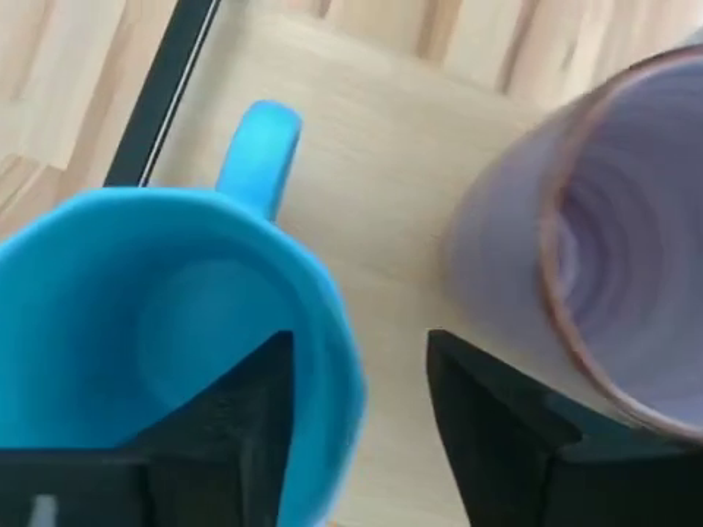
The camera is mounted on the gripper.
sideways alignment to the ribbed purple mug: Right by 10.1cm.
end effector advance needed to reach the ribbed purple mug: 7.2cm.
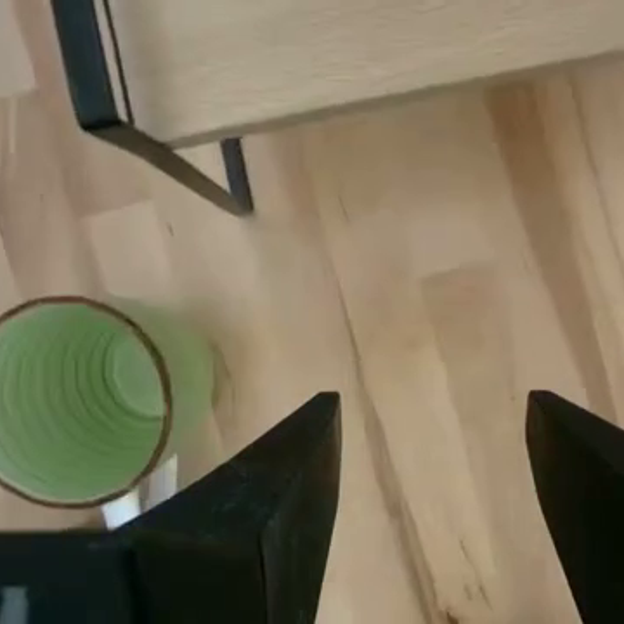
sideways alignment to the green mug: Left by 15.9cm.
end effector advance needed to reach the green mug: 11.7cm.
